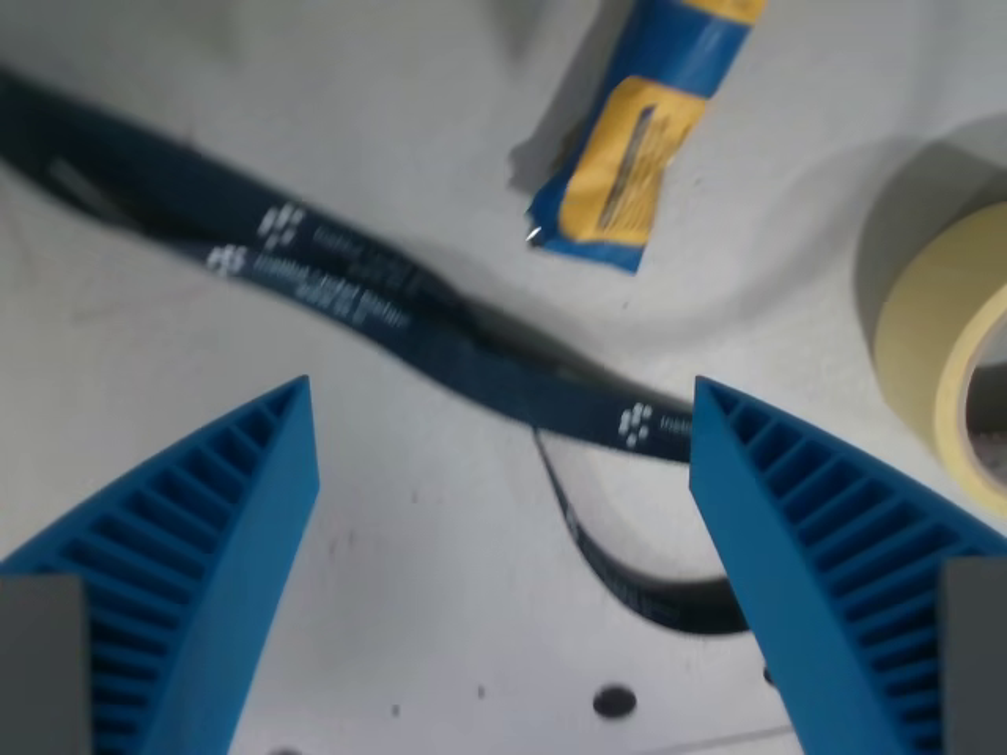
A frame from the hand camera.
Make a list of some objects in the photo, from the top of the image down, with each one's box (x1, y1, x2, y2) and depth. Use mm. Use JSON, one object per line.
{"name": "blue and yellow tube", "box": [529, 0, 766, 274], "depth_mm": 262}
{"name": "black lanyard strap", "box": [0, 72, 746, 634], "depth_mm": 298}
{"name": "beige masking tape roll", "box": [875, 204, 1007, 516], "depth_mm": 294}

